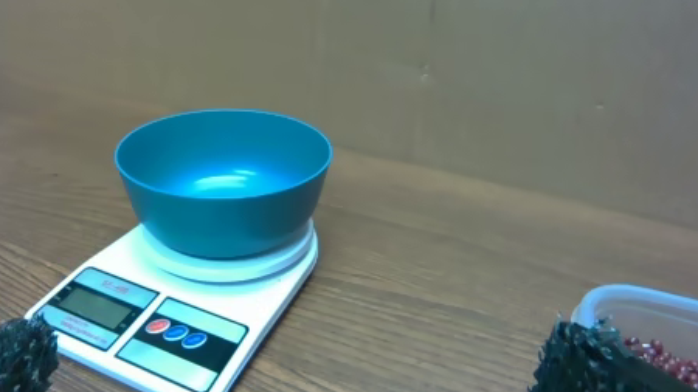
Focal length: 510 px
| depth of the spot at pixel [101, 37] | 30in |
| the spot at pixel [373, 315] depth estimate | 15in |
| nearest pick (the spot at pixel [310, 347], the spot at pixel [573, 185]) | the spot at pixel [310, 347] |
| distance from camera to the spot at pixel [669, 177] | 22in |
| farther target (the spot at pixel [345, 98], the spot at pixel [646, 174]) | the spot at pixel [345, 98] |
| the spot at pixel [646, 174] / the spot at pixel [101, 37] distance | 30in |
